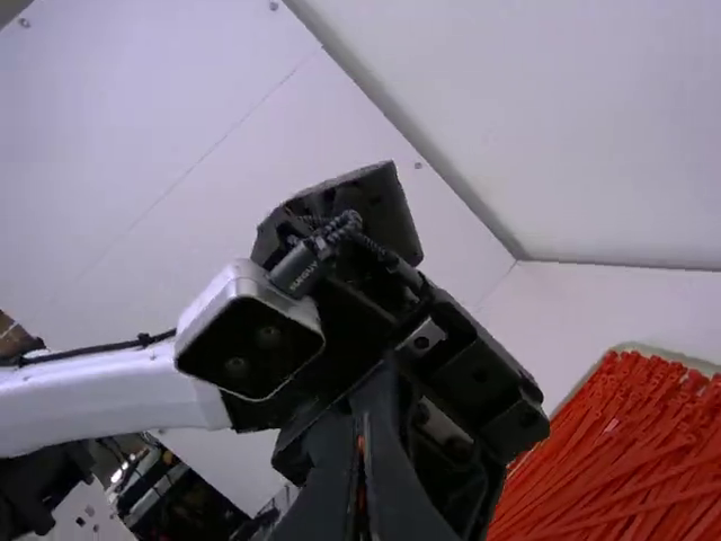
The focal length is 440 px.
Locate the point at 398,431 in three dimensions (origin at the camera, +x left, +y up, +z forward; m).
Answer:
(-0.012, -0.050, 0.141)

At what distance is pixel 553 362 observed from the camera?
638mm

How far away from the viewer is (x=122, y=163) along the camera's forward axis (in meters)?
0.818

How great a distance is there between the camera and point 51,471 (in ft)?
1.107

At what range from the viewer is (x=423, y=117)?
877mm

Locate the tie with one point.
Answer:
(361,445)

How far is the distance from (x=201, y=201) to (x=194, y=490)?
143.2 cm

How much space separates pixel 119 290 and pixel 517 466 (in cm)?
74.2

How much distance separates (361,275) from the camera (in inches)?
9.09

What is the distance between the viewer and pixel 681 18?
1.270 feet

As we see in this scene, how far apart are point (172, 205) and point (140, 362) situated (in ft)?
2.088

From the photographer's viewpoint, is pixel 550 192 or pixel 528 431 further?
pixel 550 192

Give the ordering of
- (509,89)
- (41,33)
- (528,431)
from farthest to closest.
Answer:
(41,33), (509,89), (528,431)

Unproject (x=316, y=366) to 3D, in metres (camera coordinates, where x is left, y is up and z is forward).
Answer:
(0.020, -0.039, 0.189)

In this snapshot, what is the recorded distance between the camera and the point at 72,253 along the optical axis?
0.813 m

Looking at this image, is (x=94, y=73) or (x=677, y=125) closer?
(x=677, y=125)

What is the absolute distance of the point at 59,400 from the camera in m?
0.281

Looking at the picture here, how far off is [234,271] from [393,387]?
0.069 m
